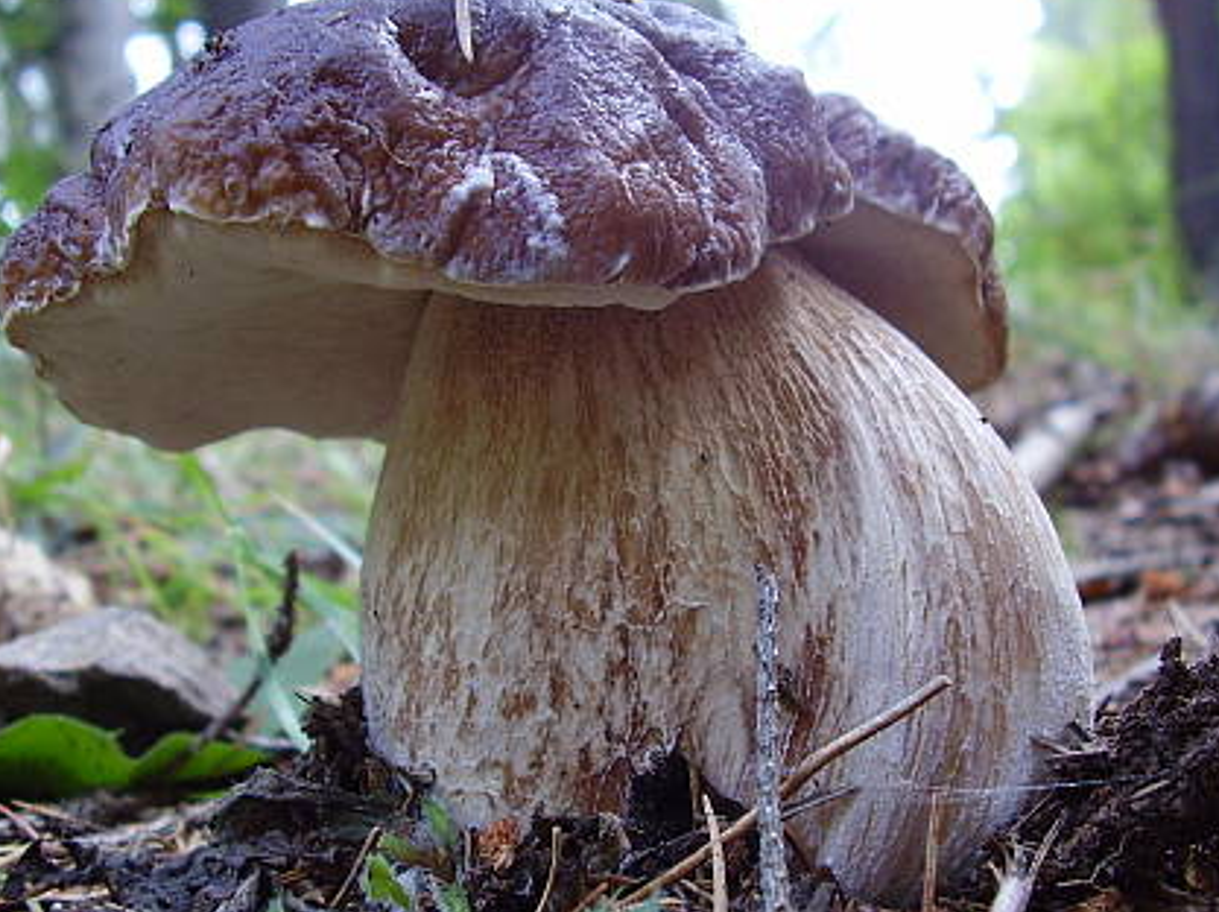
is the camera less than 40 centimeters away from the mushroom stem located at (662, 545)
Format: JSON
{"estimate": true}
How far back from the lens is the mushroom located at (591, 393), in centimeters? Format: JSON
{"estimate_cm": 20.4}
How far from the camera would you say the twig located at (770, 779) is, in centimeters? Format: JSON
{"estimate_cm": 16.8}
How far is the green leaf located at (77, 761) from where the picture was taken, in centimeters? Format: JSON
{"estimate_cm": 24.4}
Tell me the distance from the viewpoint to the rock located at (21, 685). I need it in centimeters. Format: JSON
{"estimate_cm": 25.5}
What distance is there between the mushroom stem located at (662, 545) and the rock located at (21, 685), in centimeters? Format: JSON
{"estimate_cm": 12.3}
